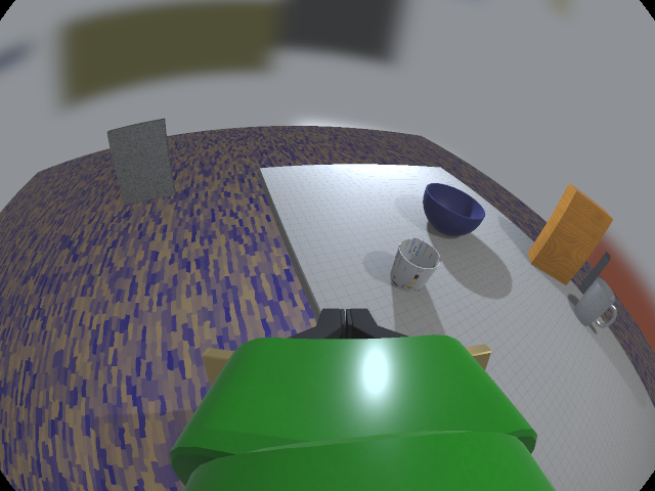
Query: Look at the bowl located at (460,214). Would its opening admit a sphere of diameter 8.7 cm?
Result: Yes.
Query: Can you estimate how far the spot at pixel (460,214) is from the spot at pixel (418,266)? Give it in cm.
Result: Roughly 29.8 cm.
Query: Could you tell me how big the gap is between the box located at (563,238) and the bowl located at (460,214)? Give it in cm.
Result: Roughly 18.2 cm.
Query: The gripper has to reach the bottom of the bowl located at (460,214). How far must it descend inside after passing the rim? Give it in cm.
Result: Roughly 6.5 cm.
